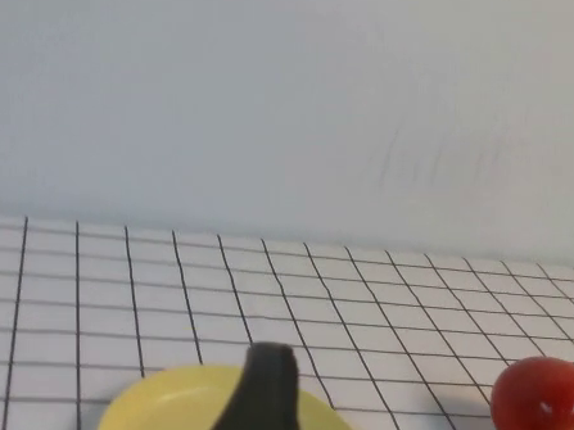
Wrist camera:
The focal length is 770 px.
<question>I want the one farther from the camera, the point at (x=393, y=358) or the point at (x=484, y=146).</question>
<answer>the point at (x=484, y=146)</answer>
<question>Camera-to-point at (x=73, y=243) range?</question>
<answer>26.6 inches</answer>
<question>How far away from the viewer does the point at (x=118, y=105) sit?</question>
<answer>27.6 inches</answer>
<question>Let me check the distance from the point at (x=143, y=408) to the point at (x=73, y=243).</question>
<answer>9.0 inches</answer>
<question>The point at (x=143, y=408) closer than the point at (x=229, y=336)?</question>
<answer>yep</answer>
